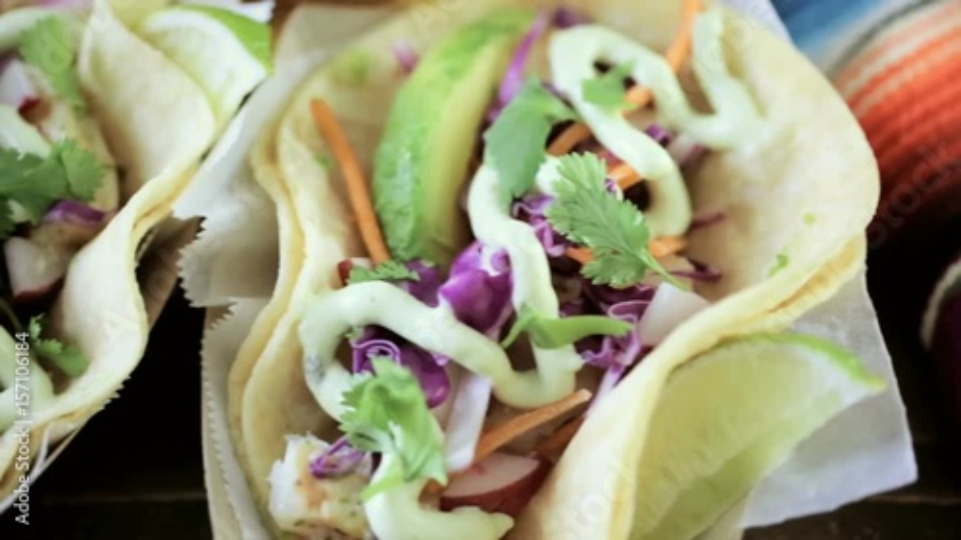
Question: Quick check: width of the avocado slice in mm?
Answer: Roughly 20 millimetres

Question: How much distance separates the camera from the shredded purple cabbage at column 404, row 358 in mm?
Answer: Roughly 394 millimetres

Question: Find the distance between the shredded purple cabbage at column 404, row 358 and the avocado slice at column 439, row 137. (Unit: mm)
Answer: Roughly 58 millimetres

